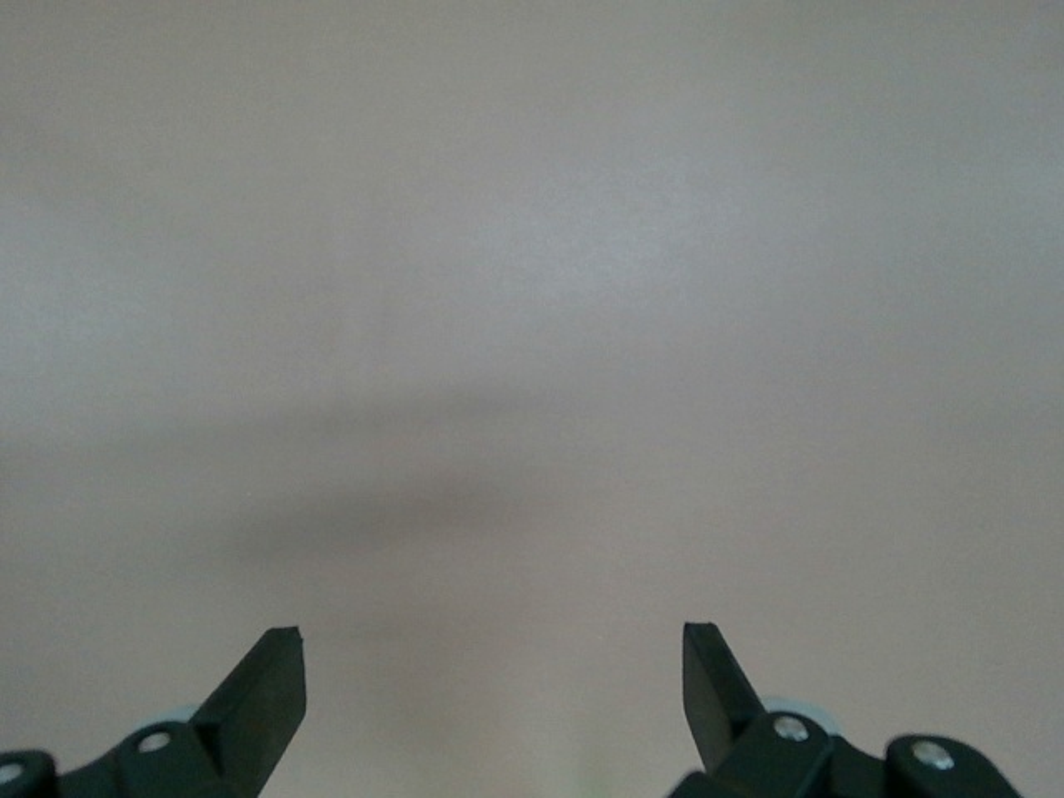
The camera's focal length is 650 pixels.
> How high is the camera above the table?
It's 61.7 cm up.
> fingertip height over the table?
I'd estimate 46.3 cm.
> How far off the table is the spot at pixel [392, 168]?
It's 0.0 cm up.
